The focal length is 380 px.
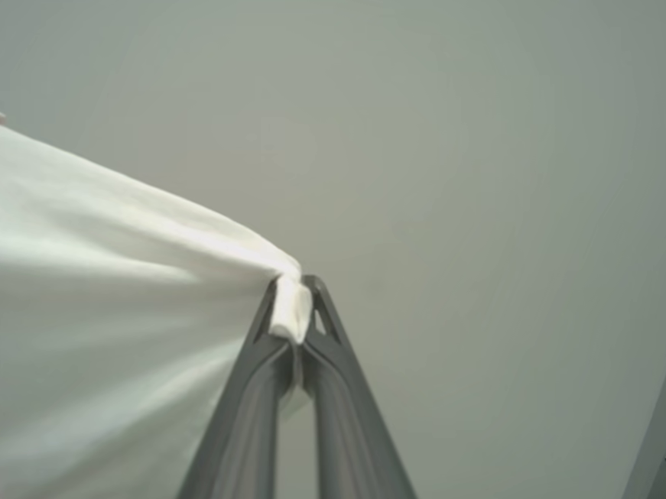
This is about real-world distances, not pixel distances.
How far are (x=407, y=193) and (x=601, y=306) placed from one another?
0.207 metres

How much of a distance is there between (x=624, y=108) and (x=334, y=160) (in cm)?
25.2

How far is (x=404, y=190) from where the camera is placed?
34.9 cm

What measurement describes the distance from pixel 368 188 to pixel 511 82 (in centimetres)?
14.8

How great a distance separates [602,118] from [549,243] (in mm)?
114

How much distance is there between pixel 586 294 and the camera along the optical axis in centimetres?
36.7

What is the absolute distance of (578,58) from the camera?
0.337 m

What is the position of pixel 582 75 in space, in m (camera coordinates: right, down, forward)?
(0.210, -0.148, 0.339)

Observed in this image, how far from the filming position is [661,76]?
0.349 m

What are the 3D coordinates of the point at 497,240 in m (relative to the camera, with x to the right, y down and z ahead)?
(0.149, -0.008, 0.362)

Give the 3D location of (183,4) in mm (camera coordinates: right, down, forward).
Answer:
(-131, -217, 313)

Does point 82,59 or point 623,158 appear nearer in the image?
point 82,59

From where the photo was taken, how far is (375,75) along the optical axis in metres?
0.329

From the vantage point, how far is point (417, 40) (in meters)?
0.327

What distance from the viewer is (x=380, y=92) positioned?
33.2 centimetres

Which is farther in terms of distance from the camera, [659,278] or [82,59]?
[659,278]

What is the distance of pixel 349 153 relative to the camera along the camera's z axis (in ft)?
1.119

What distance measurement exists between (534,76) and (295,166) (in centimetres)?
21.6

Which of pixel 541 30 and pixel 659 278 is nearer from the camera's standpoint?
pixel 541 30

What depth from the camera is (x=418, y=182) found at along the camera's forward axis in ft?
1.141

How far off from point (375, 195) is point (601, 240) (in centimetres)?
20.3
